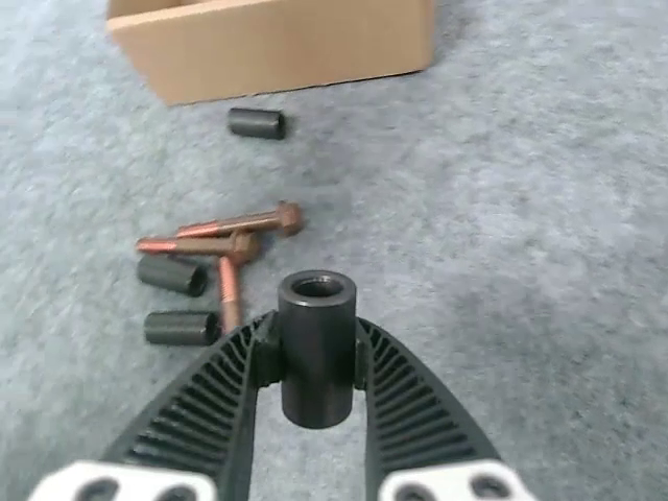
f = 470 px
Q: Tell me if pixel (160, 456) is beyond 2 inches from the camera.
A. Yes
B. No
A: A
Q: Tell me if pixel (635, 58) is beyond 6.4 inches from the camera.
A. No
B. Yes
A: B
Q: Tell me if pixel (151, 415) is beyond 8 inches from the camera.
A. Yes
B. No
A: B
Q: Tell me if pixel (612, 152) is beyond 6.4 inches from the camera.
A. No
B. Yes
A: B
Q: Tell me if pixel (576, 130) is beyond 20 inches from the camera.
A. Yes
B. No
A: B
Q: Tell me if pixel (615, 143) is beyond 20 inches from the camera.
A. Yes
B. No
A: B
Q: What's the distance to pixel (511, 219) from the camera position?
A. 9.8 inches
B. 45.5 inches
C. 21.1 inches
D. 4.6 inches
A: A
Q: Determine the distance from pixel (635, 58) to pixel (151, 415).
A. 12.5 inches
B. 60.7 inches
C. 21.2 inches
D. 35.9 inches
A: A
